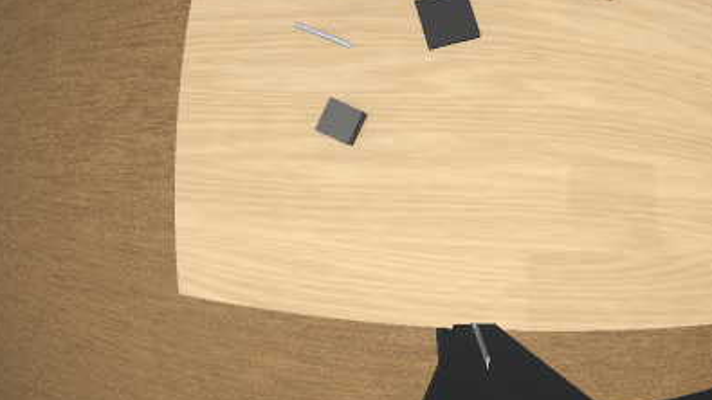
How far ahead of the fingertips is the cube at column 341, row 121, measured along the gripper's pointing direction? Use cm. 24.5
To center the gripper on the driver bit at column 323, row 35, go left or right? left
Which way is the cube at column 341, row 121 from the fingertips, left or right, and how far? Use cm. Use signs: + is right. -9.6
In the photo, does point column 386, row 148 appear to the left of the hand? yep
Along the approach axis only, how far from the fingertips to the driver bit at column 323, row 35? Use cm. 27.3
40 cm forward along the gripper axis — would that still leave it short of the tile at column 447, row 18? nope
